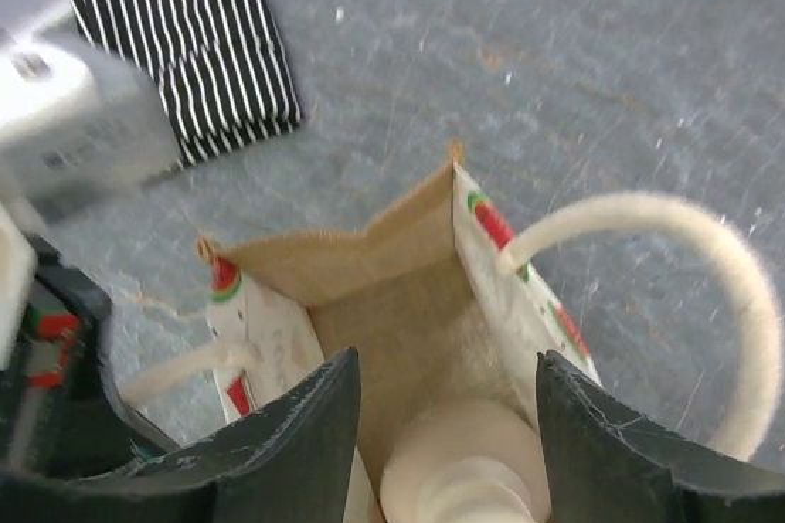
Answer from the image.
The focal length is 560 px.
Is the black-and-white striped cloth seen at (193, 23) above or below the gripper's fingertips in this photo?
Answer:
above
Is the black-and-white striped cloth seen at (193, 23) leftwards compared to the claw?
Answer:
yes
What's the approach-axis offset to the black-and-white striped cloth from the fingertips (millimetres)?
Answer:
348
